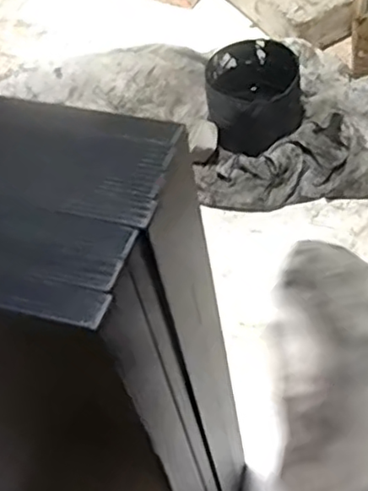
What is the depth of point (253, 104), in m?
0.65
